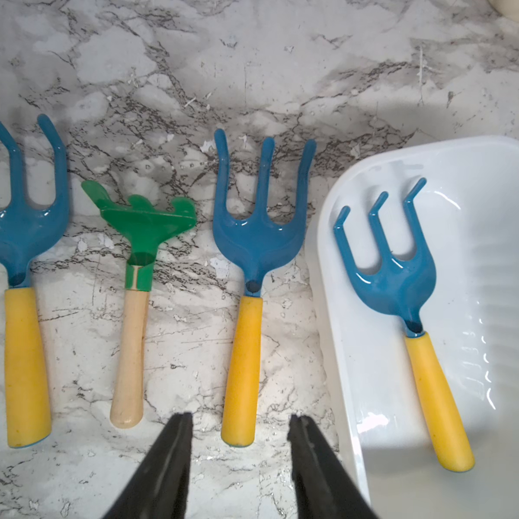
**How much farther forward along the approach axis is the blue rake at <259, 241> than the fingertips? Roughly is fine.**
0.15m

**Which way must you shift to be aligned with the blue rake at <259, 241>: left or right?**
right

